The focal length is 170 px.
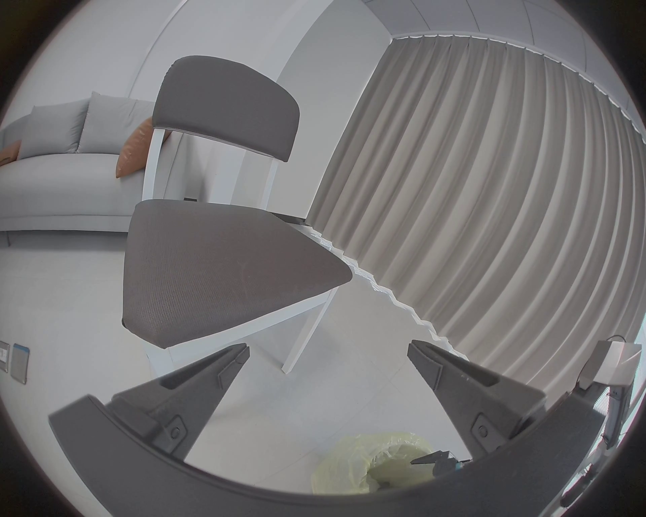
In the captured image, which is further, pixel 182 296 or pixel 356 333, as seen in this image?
pixel 356 333

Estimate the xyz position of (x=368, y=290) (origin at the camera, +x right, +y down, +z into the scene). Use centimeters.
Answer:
(27.8, 20.9, 108.8)

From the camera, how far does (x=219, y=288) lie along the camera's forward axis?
176 millimetres

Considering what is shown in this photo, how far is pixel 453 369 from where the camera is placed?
5.4 centimetres

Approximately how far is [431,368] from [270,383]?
1.827 ft

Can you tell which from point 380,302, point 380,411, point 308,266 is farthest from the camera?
point 380,302

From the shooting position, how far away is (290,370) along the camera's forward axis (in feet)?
1.64

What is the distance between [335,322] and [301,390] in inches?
13.71

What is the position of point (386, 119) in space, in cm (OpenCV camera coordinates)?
(50.3, -112.8, 114.1)

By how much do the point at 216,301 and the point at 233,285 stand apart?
1.26 inches

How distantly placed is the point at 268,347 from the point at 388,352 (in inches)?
19.48

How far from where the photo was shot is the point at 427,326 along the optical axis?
0.90 meters

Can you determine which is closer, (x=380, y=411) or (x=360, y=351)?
(x=380, y=411)

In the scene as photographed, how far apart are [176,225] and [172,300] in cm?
15.9

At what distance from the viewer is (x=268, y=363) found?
20.26 inches

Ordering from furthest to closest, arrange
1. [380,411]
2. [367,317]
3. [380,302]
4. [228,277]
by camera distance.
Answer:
[380,302] → [367,317] → [380,411] → [228,277]

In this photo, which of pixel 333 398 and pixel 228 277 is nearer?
pixel 228 277

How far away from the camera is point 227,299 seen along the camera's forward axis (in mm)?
172

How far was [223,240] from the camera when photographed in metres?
0.25

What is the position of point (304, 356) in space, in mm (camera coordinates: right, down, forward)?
(-74, 353, 576)

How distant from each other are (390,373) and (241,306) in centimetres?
66.7

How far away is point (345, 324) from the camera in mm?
771

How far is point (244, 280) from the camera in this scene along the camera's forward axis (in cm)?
20.5
